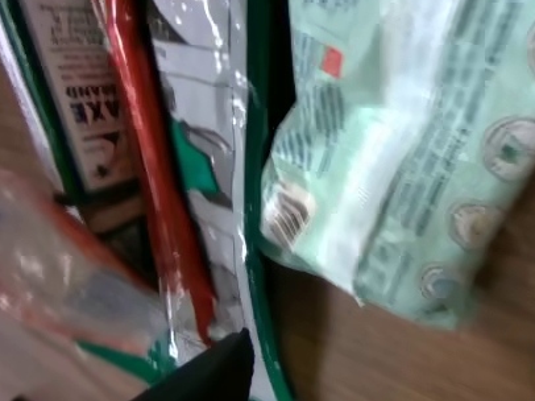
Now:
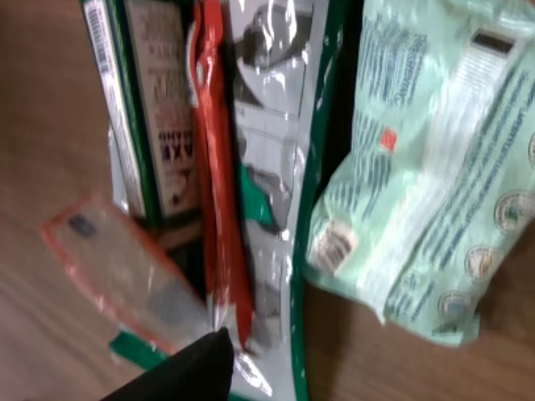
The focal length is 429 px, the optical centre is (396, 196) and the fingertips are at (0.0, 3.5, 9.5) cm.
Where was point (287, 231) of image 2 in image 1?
[235, 199]
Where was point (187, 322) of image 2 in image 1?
[135, 316]
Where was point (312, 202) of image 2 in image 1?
[261, 162]
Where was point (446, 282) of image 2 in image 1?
[427, 252]
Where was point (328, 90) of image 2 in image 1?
[261, 8]
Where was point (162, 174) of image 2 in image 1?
[78, 140]
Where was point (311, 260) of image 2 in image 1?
[266, 232]
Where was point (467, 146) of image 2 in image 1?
[437, 57]
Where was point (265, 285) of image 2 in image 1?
[220, 266]
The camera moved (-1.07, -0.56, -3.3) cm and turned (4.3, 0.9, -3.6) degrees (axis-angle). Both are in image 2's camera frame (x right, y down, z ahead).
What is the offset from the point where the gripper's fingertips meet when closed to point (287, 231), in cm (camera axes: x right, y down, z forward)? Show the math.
Match in image 1: (235, 199)
Lens distortion: small
With the camera's turn undone = (235, 199) rotated by (-4.3, -0.9, 3.6) degrees = (226, 221)
Disparity in x = 226 - 287 = -61 px
Pixels from centre = 226 - 396 = -170 px
Depth = (focal length * move right - pixels from centre * move ahead) / disparity = (429 * (-1.07) - (-170) * (-3.3)) / (-61) = (-459.03 - 561) / (-61) = -1020.03 / (-61) = 16.7 cm
Right of the camera = (x - centre x) * depth / focal length = (287 - 396) * 16.7 / 429 = -4.2 cm
Down from the camera = (y - centre y) * depth / focal length = (231 - 196) * 16.7 / 429 = 1.4 cm
From the fingertips = (right, down, depth) - fingertips = (-4.2, 1.4, 16.7) - (0.0, 3.5, 9.5) = (-4.2, -2.1, 7.2) cm
If I closed now, would that point be between the fingertips? no
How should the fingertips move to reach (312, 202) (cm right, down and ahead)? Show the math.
Match in image 1: (261, 162)
Lens distortion: small
With the camera's turn undone = (261, 162) rotated by (-4.3, -0.9, 3.6) degrees = (255, 186)
Disparity in x = 255 - 312 = -57 px
Pixels from centre = 255 - 396 = -141 px
Depth = (focal length * move right - pixels from centre * move ahead) / disparity = (429 * (-1.07) - (-141) * (-3.3)) / (-57) = (-459.03 - 465.3) / (-57) = -924.33 / (-57) = 16.2 cm
Right of the camera = (x - centre x) * depth / focal length = (312 - 396) * 16.2 / 429 = -3.2 cm
Down from the camera = (y - centre y) * depth / focal length = (202 - 196) * 16.2 / 429 = 0.2 cm
From the fingertips = (right, down, depth) - fingertips = (-3.2, 0.2, 16.2) - (0.0, 3.5, 9.5) = (-3.2, -3.3, 6.7) cm
If I closed now, would that point be between the fingertips? no
